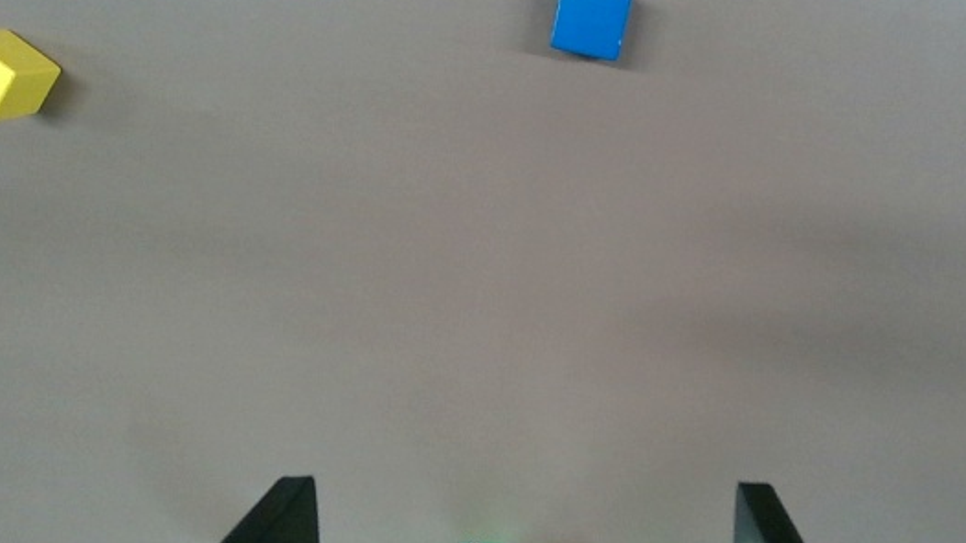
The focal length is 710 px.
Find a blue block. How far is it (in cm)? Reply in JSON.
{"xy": [590, 11], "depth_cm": 50.6}
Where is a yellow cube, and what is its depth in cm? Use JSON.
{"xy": [22, 76], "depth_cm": 53.6}
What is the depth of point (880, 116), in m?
0.572
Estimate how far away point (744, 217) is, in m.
0.600
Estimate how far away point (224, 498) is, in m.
0.701
